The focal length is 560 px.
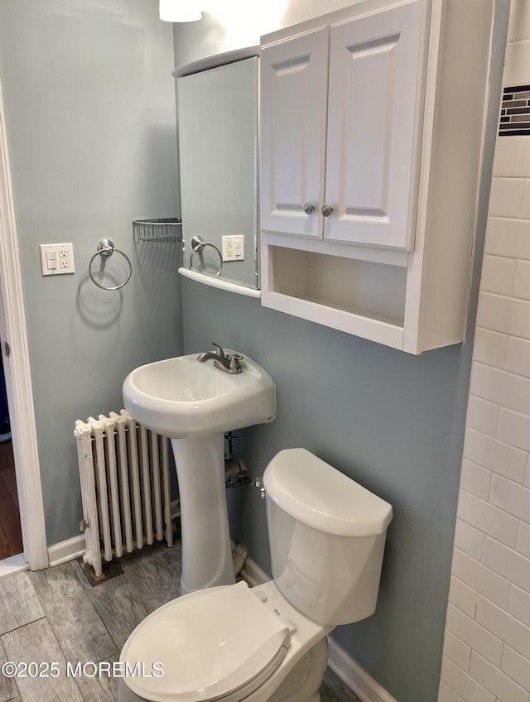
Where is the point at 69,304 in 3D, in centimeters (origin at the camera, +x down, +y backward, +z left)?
(-17, -209, 72)

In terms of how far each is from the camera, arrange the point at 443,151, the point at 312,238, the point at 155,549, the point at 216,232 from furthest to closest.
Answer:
the point at 155,549, the point at 216,232, the point at 312,238, the point at 443,151

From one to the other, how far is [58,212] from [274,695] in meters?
1.67

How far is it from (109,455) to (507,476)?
1.44m

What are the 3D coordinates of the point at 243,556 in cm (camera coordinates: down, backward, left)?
(79, -218, 8)

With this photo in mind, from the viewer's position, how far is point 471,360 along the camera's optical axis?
1.22 m

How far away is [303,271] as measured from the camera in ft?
5.36

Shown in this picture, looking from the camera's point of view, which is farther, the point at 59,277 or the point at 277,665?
the point at 59,277

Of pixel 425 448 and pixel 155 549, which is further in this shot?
pixel 155 549

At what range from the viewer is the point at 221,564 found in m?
2.01

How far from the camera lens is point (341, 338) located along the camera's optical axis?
5.14ft

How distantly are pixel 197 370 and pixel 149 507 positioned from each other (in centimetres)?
66

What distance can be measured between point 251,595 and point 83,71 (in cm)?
176

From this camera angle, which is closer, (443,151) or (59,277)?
(443,151)

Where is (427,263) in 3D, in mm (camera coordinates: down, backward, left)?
(-174, -1125, -324)

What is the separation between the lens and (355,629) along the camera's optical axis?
5.62 feet

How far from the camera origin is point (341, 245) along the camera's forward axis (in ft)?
4.22

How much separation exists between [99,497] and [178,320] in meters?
0.77

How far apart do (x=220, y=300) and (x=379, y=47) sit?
1.14m

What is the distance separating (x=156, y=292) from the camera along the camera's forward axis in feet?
7.54

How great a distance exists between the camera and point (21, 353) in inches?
79.5

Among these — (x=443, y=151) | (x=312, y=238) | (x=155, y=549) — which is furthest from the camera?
(x=155, y=549)

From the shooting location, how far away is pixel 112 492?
85.0 inches
